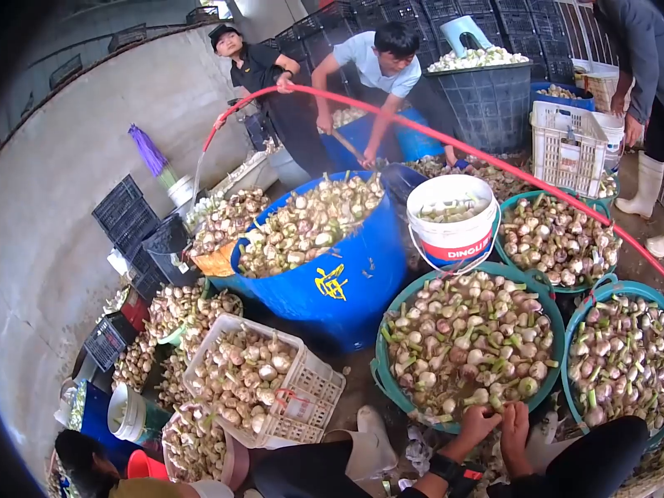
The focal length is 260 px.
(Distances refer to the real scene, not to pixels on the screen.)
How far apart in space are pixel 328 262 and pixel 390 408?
1.615 ft

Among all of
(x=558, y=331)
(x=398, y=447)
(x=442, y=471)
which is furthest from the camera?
(x=398, y=447)

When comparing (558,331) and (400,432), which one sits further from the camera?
(400,432)

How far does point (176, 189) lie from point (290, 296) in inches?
66.26

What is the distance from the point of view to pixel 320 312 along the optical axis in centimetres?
75.3

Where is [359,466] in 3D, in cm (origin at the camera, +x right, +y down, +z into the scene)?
(4.2, 45.2, 39.1)

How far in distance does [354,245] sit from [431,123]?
141.2cm

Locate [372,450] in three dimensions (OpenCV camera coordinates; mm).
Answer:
(78, 455, 444)

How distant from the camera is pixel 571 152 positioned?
618 millimetres

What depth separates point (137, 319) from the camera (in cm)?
146.0

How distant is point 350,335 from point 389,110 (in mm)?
1069

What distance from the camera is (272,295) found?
73.9 cm

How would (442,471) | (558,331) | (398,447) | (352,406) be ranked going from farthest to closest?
(352,406)
(398,447)
(558,331)
(442,471)

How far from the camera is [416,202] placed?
0.879m

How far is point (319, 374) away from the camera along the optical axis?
72.5cm

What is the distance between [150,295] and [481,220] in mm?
2148

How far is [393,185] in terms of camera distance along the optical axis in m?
1.346

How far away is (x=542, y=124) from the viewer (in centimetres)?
93.5

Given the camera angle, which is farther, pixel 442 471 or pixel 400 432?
pixel 400 432

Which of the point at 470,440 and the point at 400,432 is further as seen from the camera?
the point at 400,432

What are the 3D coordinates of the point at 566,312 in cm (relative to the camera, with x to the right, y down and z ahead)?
(84.6, 21.9, 61.3)

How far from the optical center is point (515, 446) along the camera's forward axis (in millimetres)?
241

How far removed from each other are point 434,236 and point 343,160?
2.673ft
